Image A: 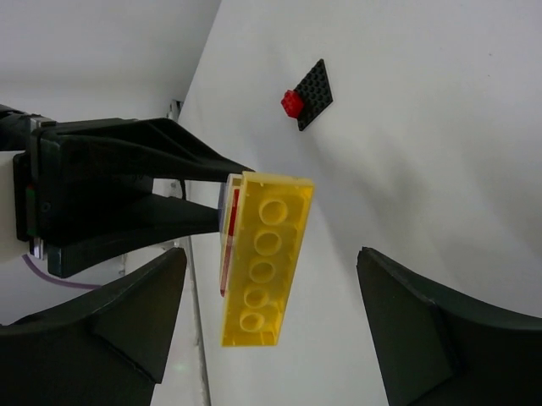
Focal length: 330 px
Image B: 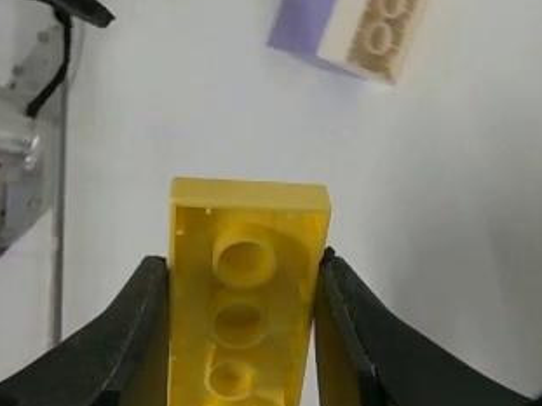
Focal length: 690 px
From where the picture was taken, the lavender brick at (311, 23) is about 0.297 metres away.
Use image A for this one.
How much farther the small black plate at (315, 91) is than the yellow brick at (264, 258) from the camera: 0.148 metres.
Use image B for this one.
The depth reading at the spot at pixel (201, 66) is 0.424 metres.
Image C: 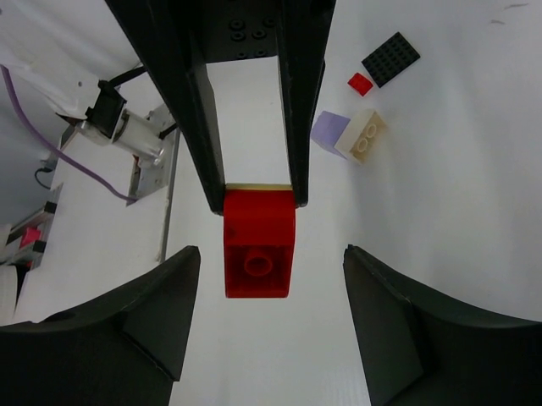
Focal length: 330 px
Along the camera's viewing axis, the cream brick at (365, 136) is 0.317 metres out.
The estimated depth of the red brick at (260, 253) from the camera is 0.151 metres.
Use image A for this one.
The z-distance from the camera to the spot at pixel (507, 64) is 0.169 metres.
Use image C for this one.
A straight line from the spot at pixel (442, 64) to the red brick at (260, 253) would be 0.278 metres long.
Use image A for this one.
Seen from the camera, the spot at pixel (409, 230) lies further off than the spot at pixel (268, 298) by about 0.042 metres.
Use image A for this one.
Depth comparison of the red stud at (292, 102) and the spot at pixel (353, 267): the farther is the red stud at (292, 102).
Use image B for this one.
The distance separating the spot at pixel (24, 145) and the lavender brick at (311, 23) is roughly 0.379 metres.
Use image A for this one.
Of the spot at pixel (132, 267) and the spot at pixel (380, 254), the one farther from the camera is the spot at pixel (132, 267).
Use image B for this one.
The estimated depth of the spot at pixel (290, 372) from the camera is 0.153 metres.
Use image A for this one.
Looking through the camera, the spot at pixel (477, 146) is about 0.177 metres away.
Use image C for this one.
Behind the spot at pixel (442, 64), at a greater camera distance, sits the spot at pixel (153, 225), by 0.223 metres.
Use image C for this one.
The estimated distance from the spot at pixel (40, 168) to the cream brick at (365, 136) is 1.396 metres.
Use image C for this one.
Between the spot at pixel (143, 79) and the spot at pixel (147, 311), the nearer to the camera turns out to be the spot at pixel (147, 311).
